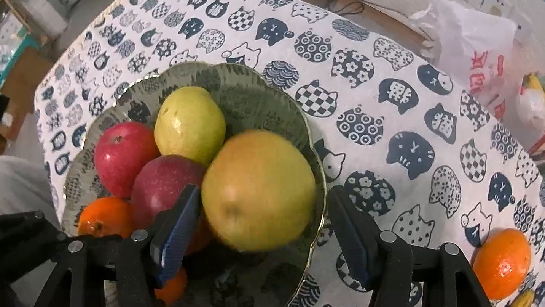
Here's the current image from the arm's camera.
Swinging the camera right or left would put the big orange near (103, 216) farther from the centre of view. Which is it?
right

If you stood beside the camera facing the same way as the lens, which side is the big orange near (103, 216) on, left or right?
left

